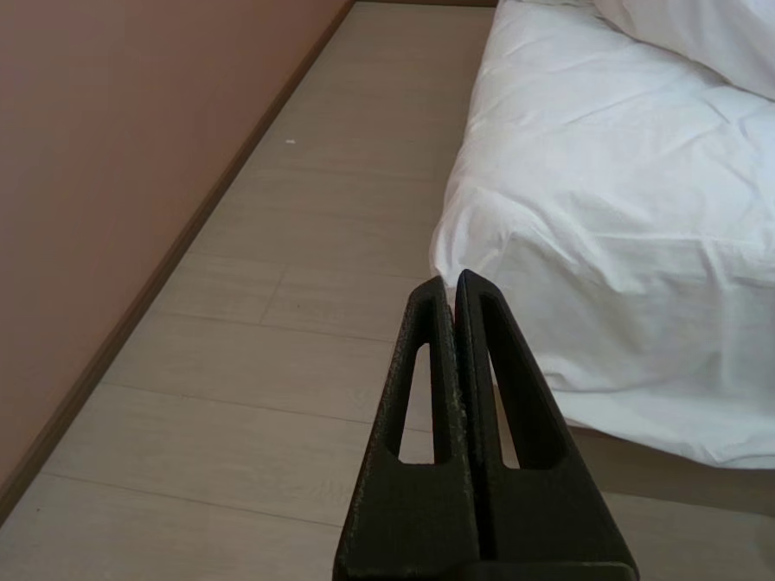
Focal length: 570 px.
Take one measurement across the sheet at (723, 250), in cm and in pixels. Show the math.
Physical size ≈ 41.1 cm
Edge pixels: (662, 449), (769, 101)
Size in the image = √((769 - 662)² + (449 - 101)²) = 364 px
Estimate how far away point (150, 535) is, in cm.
90.6
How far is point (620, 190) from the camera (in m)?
0.553
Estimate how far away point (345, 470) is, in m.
0.969
